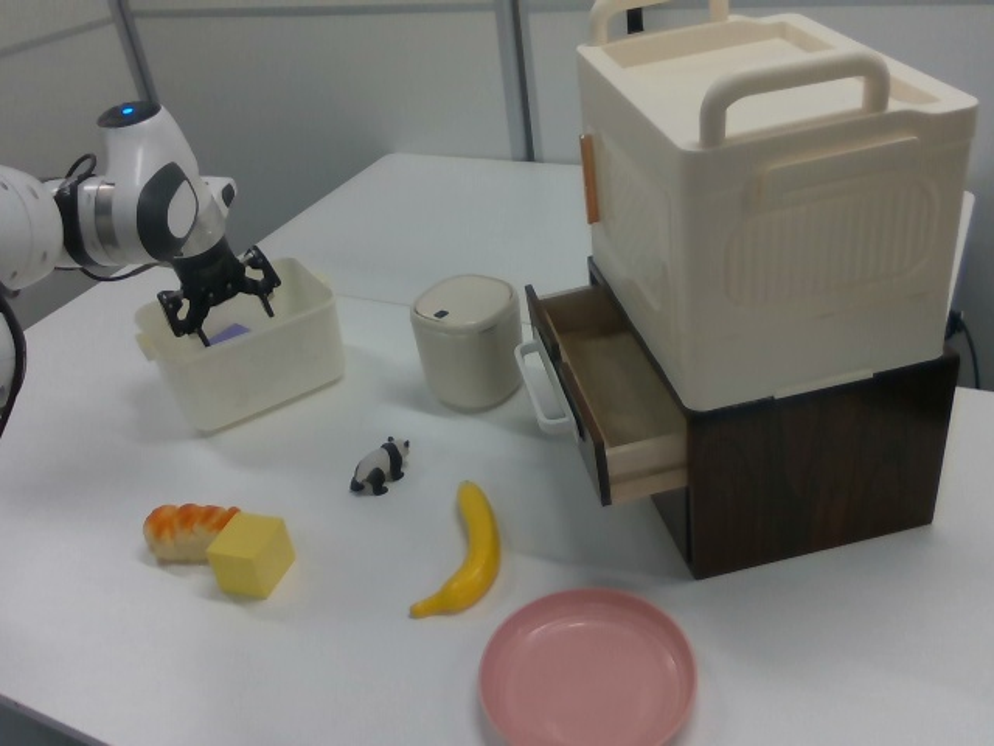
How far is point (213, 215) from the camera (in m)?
1.126
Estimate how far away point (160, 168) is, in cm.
101.7
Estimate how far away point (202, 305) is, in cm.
121.1
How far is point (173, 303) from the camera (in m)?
1.191
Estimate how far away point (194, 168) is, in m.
1.081
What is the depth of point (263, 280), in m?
1.265
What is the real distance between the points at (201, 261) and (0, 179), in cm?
39.3
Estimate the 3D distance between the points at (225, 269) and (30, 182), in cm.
39.4
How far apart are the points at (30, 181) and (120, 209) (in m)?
0.187
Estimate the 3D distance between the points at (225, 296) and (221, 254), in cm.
8.3
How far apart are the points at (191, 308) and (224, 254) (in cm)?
10.8
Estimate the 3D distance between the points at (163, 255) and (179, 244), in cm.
2.2
